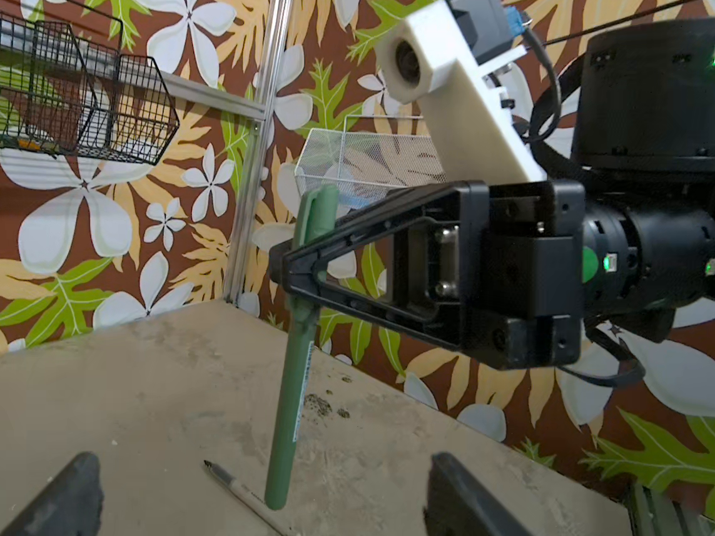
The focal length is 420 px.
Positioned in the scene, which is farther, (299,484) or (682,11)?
(682,11)

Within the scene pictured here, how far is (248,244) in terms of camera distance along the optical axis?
919 mm

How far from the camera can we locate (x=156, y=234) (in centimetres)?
70.3

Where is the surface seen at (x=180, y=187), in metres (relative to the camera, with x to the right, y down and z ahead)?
(-0.330, -0.139, 0.726)

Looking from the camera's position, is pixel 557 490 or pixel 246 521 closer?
pixel 246 521

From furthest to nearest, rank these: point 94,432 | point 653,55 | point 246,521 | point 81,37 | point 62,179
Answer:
point 62,179, point 81,37, point 94,432, point 246,521, point 653,55

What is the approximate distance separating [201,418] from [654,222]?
0.470 m

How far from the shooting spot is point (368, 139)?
30.32 inches

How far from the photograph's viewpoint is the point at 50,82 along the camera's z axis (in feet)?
1.509

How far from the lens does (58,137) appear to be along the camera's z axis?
1.620ft

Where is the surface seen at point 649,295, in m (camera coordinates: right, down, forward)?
(0.124, 0.010, 0.222)

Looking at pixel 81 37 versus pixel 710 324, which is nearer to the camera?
pixel 81 37

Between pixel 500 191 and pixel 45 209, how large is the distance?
0.589 metres

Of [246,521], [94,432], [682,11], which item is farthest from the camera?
[682,11]

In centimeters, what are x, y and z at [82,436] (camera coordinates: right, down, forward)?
(-29.5, 17.0, 40.8)

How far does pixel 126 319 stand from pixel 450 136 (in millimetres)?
690

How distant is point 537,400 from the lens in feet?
2.366

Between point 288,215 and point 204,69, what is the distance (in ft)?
1.033

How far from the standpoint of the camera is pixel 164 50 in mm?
606

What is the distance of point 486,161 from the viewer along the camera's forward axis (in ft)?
0.662

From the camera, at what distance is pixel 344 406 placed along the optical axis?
0.632 meters

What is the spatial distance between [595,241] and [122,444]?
0.452 metres

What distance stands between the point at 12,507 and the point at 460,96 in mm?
443
